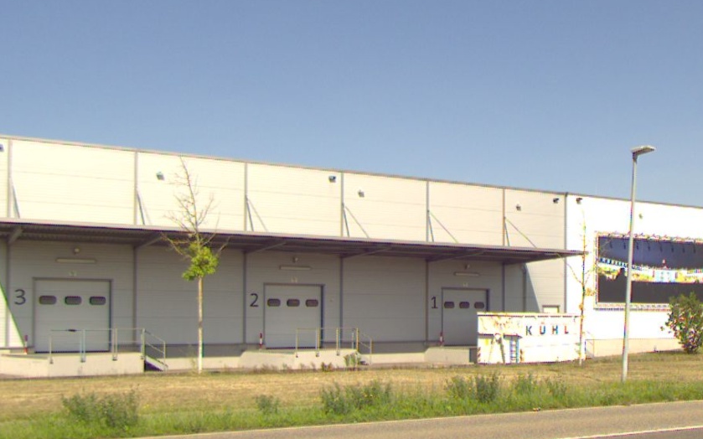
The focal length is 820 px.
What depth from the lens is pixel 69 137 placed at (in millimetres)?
36351

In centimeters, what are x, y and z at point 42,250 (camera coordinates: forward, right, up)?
(3543, -1276, -133)

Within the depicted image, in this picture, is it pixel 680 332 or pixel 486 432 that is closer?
pixel 486 432

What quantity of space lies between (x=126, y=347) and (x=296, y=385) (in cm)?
2028

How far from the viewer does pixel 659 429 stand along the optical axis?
9.65 meters

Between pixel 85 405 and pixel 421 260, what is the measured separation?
3342 cm

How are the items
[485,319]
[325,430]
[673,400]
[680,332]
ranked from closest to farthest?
[325,430], [673,400], [485,319], [680,332]

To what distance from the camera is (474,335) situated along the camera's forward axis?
129 ft

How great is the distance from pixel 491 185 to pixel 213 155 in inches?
624

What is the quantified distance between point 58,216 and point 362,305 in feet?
53.2

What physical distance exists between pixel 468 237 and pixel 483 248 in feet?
10.3

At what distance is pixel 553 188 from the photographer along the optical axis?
157ft

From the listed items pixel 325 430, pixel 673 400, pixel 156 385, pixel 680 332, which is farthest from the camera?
pixel 680 332

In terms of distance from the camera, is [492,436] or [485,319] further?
[485,319]

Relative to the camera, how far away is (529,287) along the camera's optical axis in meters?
46.6

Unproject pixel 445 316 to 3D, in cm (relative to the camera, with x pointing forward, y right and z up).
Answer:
(4411, 512, -502)

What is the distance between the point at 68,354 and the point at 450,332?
20068mm

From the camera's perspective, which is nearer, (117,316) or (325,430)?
(325,430)

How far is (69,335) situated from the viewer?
117ft

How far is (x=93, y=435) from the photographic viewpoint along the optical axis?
10.1 m

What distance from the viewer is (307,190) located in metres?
41.0

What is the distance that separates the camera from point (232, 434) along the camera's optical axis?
10060mm

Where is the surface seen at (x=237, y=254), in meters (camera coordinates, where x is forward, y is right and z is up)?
(39.15, -5.28, -1.61)
